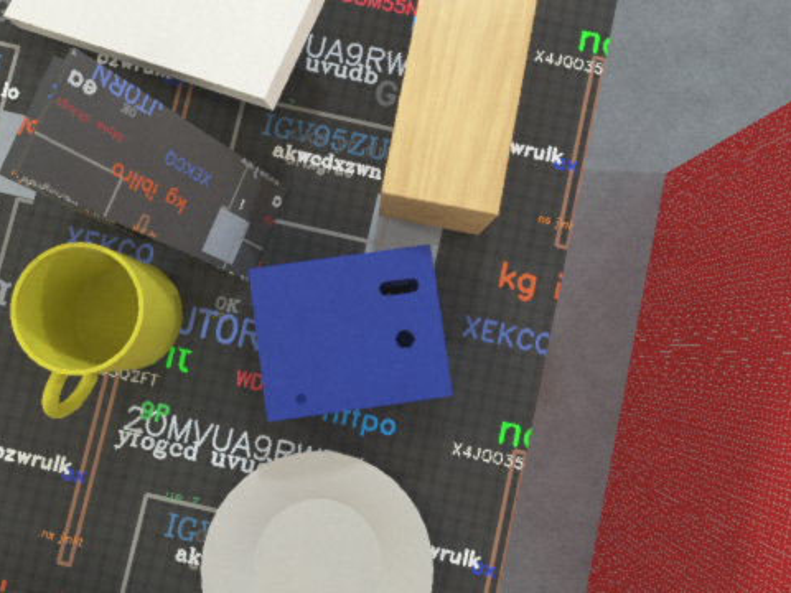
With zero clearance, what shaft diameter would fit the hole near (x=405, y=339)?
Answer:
1.4 centimeters
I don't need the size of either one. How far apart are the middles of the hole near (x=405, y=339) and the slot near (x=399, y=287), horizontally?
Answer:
3.7 centimeters
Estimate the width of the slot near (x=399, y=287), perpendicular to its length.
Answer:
1.0 centimeters
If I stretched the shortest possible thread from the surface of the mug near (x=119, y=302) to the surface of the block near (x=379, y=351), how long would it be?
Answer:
6.3 centimeters
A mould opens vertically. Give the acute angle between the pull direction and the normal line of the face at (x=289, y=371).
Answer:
0 degrees
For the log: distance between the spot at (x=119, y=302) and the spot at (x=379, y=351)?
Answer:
20.9 centimeters
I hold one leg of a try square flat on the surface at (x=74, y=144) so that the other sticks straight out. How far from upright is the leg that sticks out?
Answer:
52 degrees
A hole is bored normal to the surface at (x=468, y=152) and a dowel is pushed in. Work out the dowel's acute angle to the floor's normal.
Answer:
0 degrees
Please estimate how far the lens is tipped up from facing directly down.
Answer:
5 degrees
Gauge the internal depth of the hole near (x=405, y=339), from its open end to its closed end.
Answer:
2.7 centimeters
